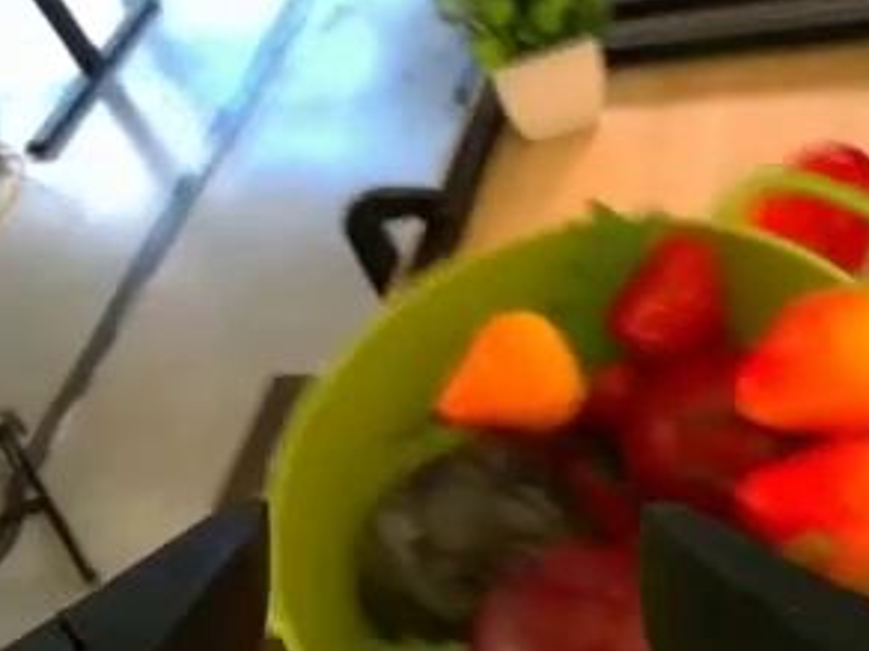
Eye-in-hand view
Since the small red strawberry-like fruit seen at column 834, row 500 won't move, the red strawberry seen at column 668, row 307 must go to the right in the image to meet it.
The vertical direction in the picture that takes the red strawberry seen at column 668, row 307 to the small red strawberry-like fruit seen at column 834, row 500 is down.
